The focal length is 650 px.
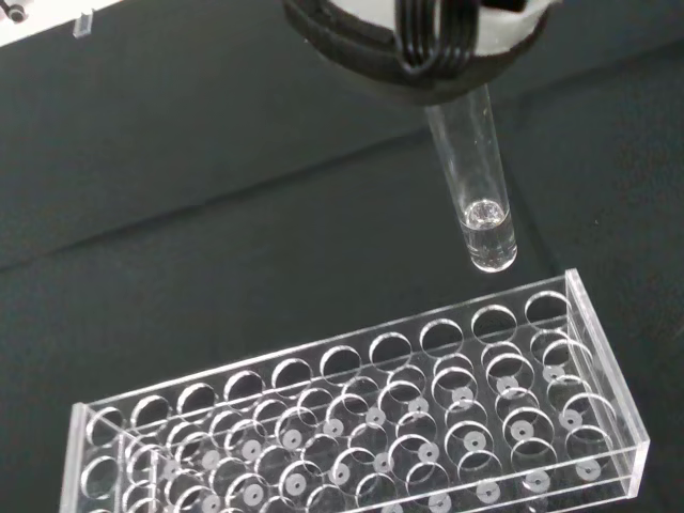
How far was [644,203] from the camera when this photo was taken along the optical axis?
0.387 metres

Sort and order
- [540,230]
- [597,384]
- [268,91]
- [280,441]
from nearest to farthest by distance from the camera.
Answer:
1. [597,384]
2. [280,441]
3. [540,230]
4. [268,91]

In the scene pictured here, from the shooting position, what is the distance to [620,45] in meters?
0.464

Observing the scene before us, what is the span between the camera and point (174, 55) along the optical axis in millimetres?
622

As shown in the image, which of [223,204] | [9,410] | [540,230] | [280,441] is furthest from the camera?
[223,204]

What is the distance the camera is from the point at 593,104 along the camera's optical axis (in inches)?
17.36

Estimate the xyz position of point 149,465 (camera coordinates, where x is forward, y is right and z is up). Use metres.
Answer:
(0.365, -0.109, -0.116)

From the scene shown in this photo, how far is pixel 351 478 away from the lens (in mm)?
339

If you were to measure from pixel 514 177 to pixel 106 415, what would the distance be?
0.925ft

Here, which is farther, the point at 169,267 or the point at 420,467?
the point at 169,267

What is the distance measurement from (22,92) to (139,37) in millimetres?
129

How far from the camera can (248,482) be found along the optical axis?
35.1cm

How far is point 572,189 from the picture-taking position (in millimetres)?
407

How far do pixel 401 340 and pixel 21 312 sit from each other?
291 millimetres

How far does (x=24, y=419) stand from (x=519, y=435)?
31.1 centimetres

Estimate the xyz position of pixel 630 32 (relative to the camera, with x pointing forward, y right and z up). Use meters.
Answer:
(0.469, 0.203, 0.160)

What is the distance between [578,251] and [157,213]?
12.07 inches

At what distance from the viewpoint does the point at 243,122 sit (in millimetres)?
537

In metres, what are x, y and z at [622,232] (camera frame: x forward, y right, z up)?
(0.380, 0.160, 0.015)

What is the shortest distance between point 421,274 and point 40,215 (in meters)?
0.332

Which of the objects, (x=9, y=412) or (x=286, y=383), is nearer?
(x=286, y=383)

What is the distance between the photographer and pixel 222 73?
583 millimetres

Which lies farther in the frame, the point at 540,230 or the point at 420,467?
the point at 540,230
